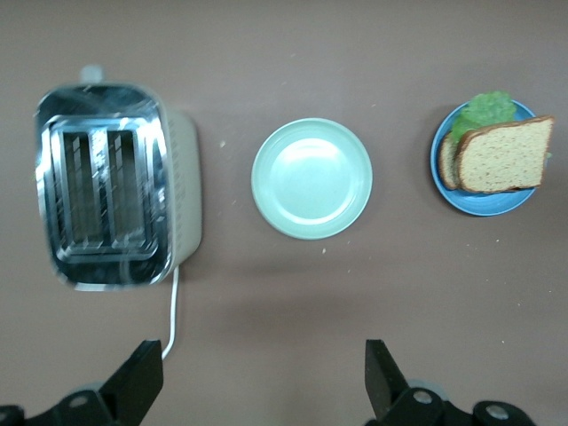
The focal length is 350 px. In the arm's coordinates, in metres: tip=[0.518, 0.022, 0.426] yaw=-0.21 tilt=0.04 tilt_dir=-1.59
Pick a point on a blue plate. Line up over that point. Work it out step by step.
Blue plate: at (312, 172)
Spot straight below the gripper: (279, 221)
Gap right in the picture ≈ 0.058 m
Gap up in the picture ≈ 0.081 m
Picture right, in the arm's axes = (cos(yaw), sin(yaw)) = (cos(-0.21), sin(-0.21)) = (0.978, -0.208)
Picture up, in the arm's axes = (-sin(yaw), cos(yaw)) = (0.208, 0.978)
Move = gap right · picture right + gap up · picture up = 0.058 · (0.978, -0.208) + 0.081 · (0.208, 0.978) = (0.074, 0.067) m
Target = tip + move = (0.518, 0.022) + (0.074, 0.067) = (0.592, 0.089) m
Distance to move = √(0.074² + 0.067²) = 0.100 m
Lined up before moving (within 0.02 m)? 0.100 ≥ 0.02, so no
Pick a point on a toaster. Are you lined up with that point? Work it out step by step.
Toaster: at (119, 177)
Spot straight below the gripper: (279, 221)
Gap right in the picture ≈ -0.193 m
Gap up in the picture ≈ 0.081 m
Picture right, in the arm's axes = (cos(yaw), sin(yaw)) = (cos(-0.21), sin(-0.21)) = (0.978, -0.208)
Picture up, in the arm's axes = (-sin(yaw), cos(yaw)) = (0.208, 0.978)
Move = gap right · picture right + gap up · picture up = -0.193 · (0.978, -0.208) + 0.081 · (0.208, 0.978) = (-0.172, 0.119) m
Target = tip + move = (0.518, 0.022) + (-0.172, 0.119) = (0.346, 0.141) m
Distance to move = √((-0.172)² + 0.119²) = 0.209 m
Lined up (within 0.02 m)? 0.209 ≥ 0.02, so no
